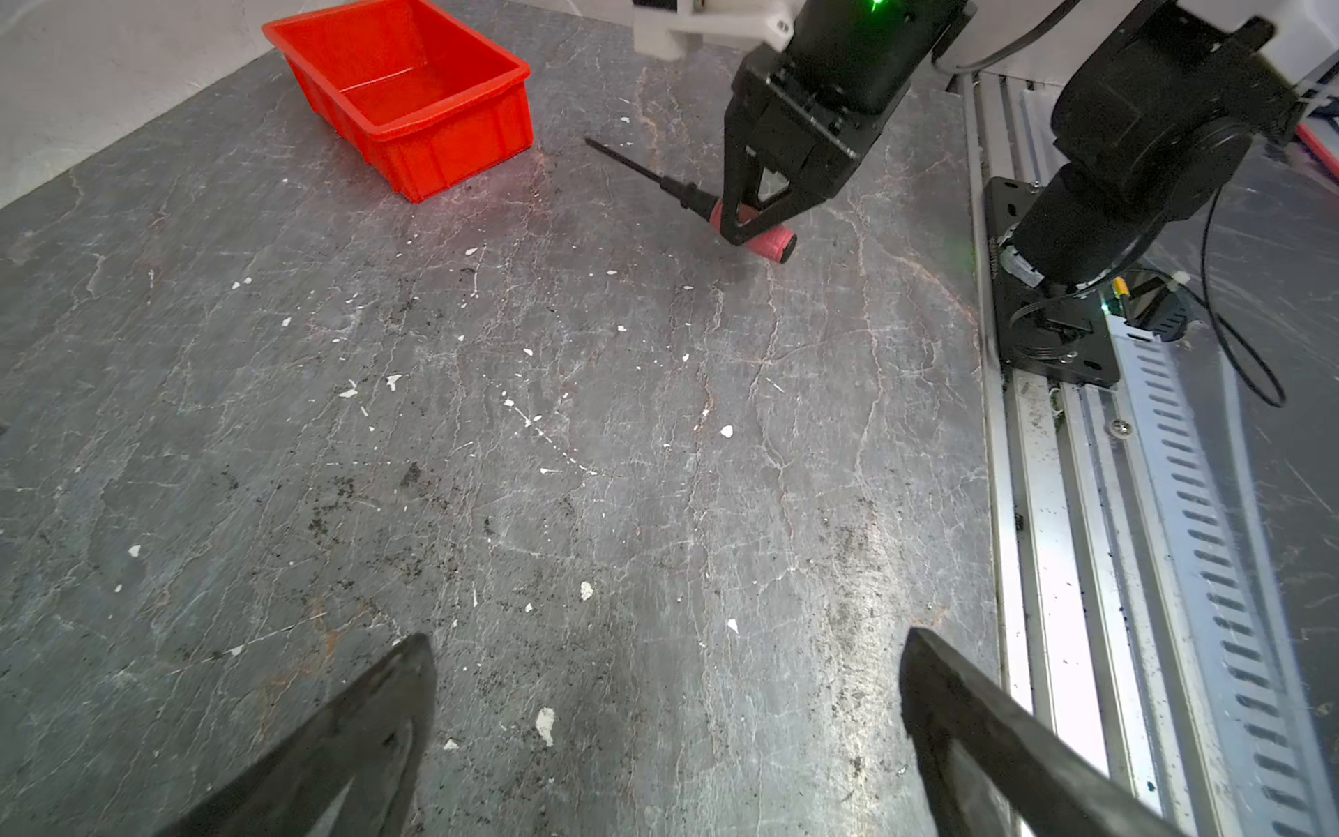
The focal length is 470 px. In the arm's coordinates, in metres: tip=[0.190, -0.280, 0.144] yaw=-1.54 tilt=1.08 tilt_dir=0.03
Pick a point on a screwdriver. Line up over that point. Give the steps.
Screwdriver: pixel (774, 245)
Spot straight below the gripper: (664, 720)
Gap right in the image ≈ 0.069 m
Gap up in the image ≈ 0.228 m
Image right, in the arm's axes = (cos(yaw), sin(yaw)) = (cos(-1.54), sin(-1.54)) = (0.031, -1.000)
Image up, in the arm's axes = (-sin(yaw), cos(yaw)) = (1.000, 0.031)
Move = gap right × image right + gap up × image up = 0.069 × (0.031, -1.000) + 0.228 × (1.000, 0.031) = (0.230, -0.062) m
Goal = tip + move = (0.190, -0.280) + (0.230, -0.062) = (0.420, -0.342) m
Length of the move = √(0.230² + (-0.062)²) = 0.238 m
Lined up before moving (within 0.02 m)? 0.238 ≥ 0.02, so no
